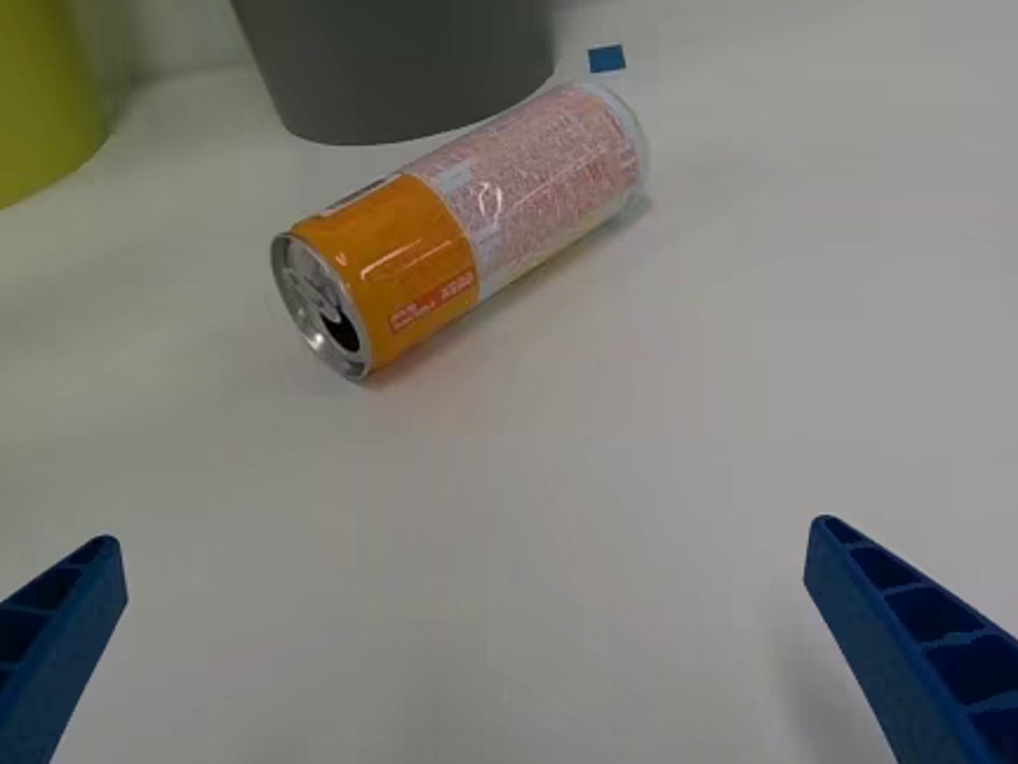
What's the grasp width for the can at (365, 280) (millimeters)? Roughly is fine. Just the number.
49
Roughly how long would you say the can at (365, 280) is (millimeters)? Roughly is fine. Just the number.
138
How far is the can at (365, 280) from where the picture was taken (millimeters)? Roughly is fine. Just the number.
271
